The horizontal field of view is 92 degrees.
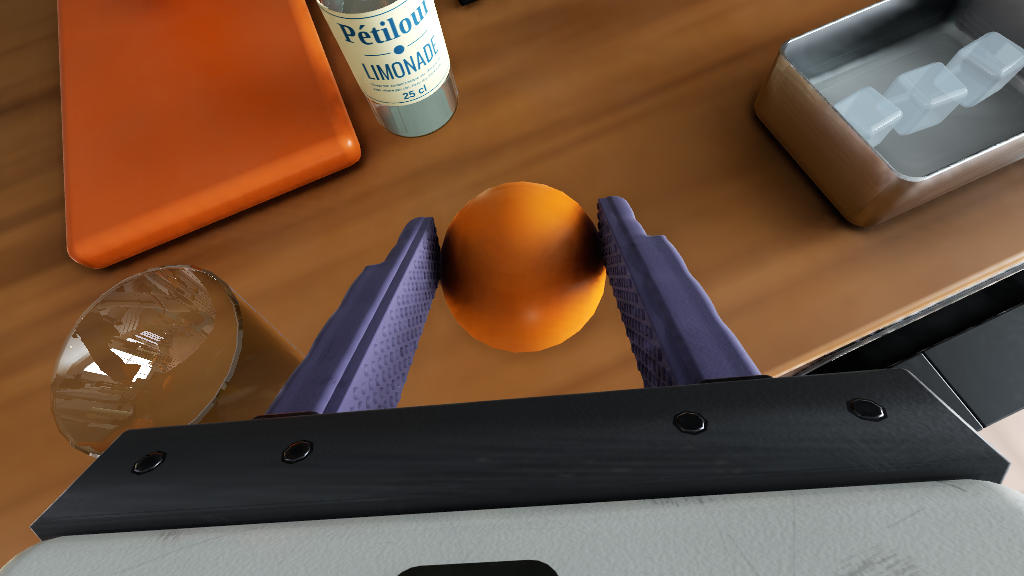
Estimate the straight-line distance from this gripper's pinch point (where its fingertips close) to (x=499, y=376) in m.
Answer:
0.082

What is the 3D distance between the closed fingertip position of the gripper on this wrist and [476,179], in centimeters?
10.7

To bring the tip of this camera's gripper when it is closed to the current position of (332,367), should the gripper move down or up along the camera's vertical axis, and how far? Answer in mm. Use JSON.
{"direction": "down", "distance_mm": 41}

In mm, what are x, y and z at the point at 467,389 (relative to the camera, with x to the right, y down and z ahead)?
(-23, 51, 251)

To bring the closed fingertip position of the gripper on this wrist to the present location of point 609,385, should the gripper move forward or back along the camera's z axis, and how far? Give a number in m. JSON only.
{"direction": "forward", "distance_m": 0.037}

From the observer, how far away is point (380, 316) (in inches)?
5.25

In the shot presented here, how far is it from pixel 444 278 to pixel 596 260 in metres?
0.060

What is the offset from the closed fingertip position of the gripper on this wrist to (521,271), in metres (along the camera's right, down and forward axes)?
(0.001, 0.017, -0.031)

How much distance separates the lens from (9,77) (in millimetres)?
388

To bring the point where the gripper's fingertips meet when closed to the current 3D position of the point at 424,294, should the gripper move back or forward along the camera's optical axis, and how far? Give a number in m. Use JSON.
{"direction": "back", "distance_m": 0.032}

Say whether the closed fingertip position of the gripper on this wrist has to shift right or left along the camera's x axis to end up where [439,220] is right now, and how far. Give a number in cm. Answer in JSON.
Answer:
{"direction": "left", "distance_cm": 4.5}

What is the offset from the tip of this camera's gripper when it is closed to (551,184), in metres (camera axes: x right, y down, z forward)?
(0.021, -0.039, 0.087)

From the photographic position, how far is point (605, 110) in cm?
31.2

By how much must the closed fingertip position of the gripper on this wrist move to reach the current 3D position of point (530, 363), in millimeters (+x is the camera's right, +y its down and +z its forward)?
(7, 61, 46)

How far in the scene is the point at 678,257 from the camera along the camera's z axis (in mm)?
142

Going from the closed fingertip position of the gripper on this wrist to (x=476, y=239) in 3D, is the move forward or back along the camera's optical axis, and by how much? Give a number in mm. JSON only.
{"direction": "back", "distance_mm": 25}

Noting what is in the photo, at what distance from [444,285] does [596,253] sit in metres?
0.061

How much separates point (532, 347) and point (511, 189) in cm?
6.2

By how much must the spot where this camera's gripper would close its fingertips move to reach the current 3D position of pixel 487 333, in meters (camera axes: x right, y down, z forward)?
(-0.012, 0.040, -0.016)

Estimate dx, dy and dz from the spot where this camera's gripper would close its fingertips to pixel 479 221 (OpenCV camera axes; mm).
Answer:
(-15, -2, -22)
